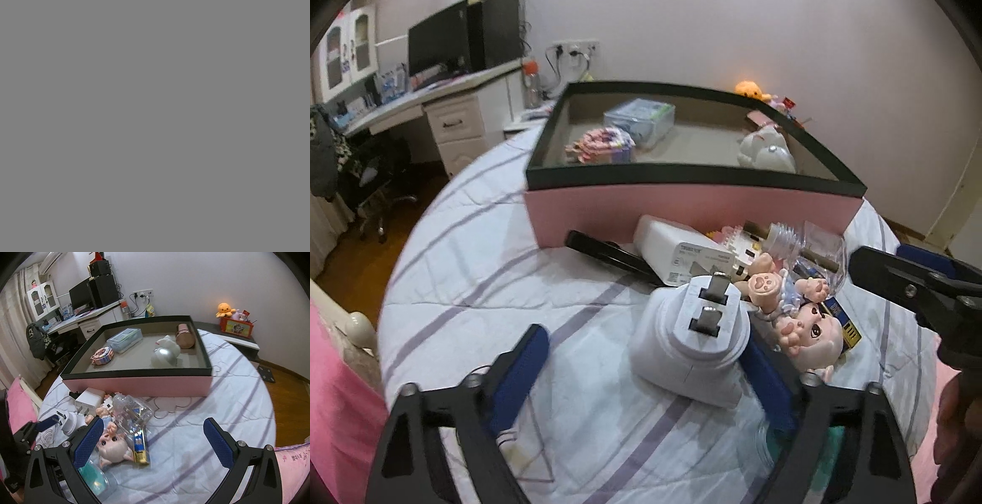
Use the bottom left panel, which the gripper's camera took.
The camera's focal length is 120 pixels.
* **the pink block toy located at column 102, row 356 depth estimate:** 26.1 cm.
* **the gold-blue tube located at column 140, row 448 depth (from camera):** 13.0 cm.
* **nearer of the doll located at column 113, row 448 and the desk located at column 83, row 319:** The doll.
* **further back: the pink cylinder located at column 185, row 337 or the white charger located at column 89, row 400:** The pink cylinder.
* **far object the white plug adapter located at column 68, row 422 vs the white plush located at column 166, row 351:** The white plush.
